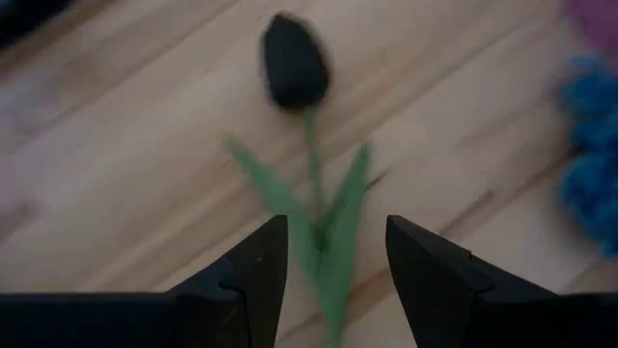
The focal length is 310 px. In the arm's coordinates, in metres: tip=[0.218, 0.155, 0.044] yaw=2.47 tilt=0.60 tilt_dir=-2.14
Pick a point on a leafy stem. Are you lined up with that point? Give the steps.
Leafy stem: at (328, 243)
Going straight down, the gripper lands at: (338, 238)
Gap right in the picture ≈ -0.005 m
Gap up in the picture ≈ -0.002 m
Picture right, in the arm's axes = (cos(yaw), sin(yaw)) = (cos(2.47), sin(2.47)) = (-0.783, 0.622)
Picture up, in the arm's axes = (-sin(yaw), cos(yaw)) = (-0.622, -0.783)
Move = gap right × picture right + gap up × picture up = -0.005 × (-0.783, 0.622) + (-0.002) × (-0.622, -0.783) = (0.005, -0.002) m
New position = tip + move = (0.218, 0.155) + (0.005, -0.002) = (0.223, 0.153) m
Distance to move = √(0.005² + (-0.002)²) = 0.005 m
Lined up (within 0.02 m)? 0.005 < 0.02, so yes
